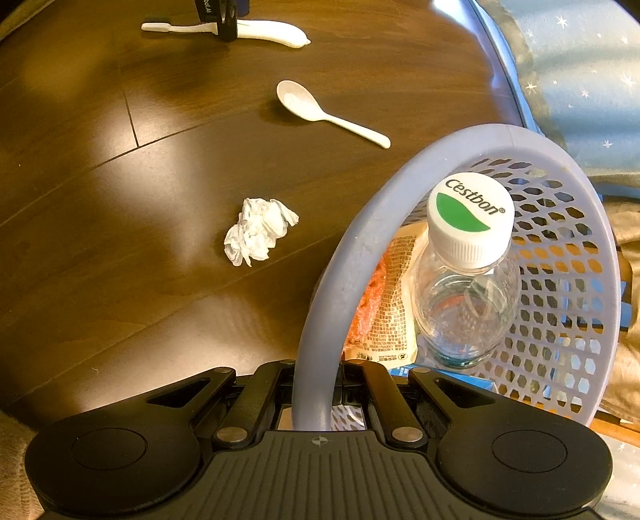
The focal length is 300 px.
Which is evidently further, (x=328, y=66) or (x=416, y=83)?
(x=416, y=83)

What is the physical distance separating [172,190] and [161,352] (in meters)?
0.13

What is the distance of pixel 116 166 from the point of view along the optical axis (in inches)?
7.12

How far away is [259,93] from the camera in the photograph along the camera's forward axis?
0.770ft

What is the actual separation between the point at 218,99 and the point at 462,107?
399mm

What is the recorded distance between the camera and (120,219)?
0.19 m

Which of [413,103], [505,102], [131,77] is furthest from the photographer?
[505,102]

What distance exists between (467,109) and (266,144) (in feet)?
1.27

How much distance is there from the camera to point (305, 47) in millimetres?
252

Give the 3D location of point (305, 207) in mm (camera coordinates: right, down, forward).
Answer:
(-15, -66, 272)

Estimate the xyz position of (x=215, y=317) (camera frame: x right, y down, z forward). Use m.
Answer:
(-0.089, 0.033, 0.237)

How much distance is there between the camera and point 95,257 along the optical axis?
18.1 centimetres

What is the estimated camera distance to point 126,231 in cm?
19.3

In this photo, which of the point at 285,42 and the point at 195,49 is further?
the point at 285,42

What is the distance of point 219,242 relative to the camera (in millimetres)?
234

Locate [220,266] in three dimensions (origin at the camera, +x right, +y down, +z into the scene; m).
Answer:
(-0.084, -0.009, 0.236)

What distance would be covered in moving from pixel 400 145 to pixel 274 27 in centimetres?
20.3

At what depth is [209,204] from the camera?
0.742 feet

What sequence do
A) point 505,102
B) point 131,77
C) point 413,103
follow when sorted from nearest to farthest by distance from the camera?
point 131,77
point 413,103
point 505,102

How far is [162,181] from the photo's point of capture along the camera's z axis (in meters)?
0.20

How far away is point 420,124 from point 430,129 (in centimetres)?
2.1

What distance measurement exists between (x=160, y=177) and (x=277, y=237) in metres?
0.11
